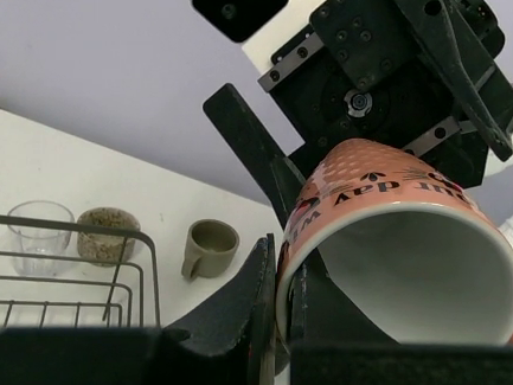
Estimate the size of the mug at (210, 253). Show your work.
Actual size ~ 7.5 cm
Edge pixels: (206, 277), (216, 221)
Size in pixels = sqrt((216 - 206)**2 + (277 - 221)**2) = 57 px
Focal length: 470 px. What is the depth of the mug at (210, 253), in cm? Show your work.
Distance from the camera = focal length * actual size / size in pixels = 470 * 7.5 / 57 = 61.8 cm
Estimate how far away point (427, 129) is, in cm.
25.7
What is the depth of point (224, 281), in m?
0.609
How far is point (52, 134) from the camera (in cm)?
73.7
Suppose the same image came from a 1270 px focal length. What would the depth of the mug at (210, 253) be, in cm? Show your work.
Distance from the camera = focal length * actual size / size in pixels = 1270 * 7.5 / 57 = 167.1 cm
